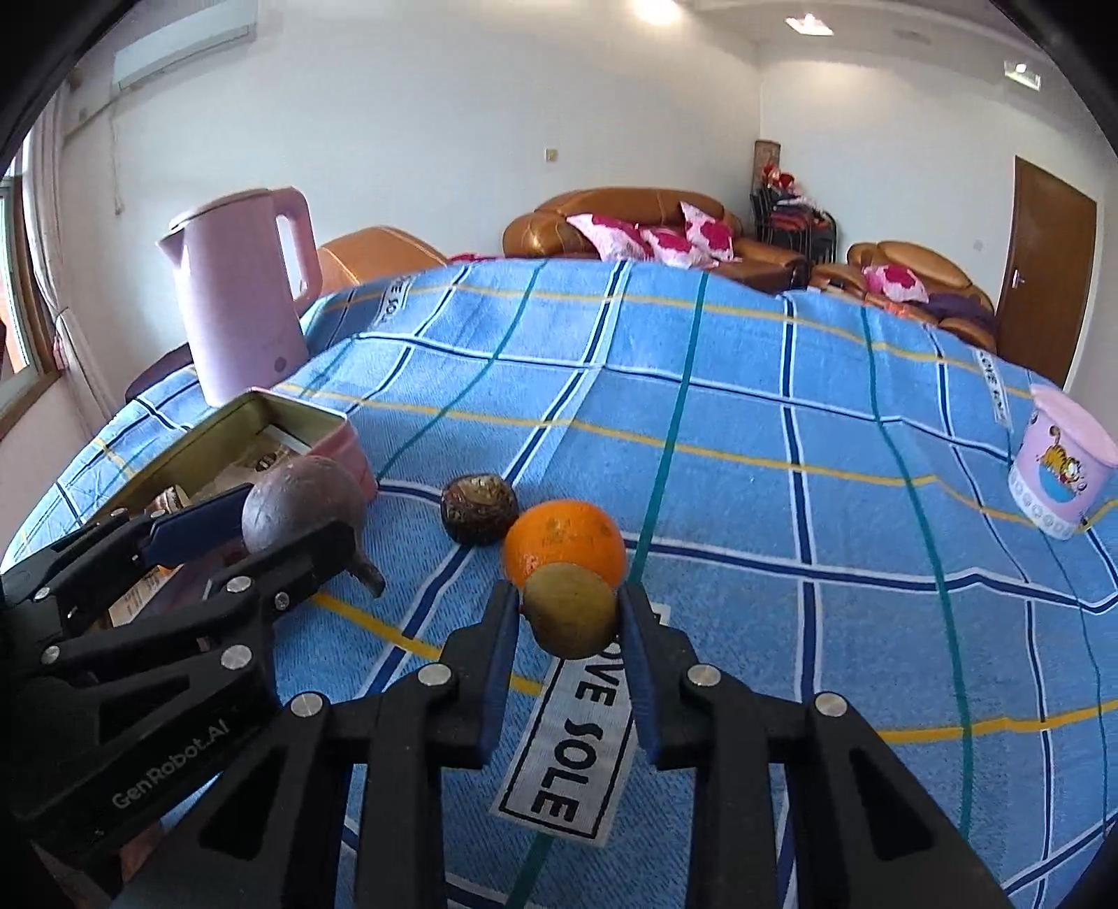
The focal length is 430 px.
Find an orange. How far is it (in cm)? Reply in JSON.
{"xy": [576, 531], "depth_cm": 15.4}
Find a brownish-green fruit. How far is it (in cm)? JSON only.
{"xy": [568, 604], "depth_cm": 10.8}
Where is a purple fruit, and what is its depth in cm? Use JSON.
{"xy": [308, 490], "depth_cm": 12.1}
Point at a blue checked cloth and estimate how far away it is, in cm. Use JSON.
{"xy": [840, 535], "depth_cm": 18.1}
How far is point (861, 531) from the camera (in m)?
0.181
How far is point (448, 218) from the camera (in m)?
2.016
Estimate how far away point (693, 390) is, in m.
0.292
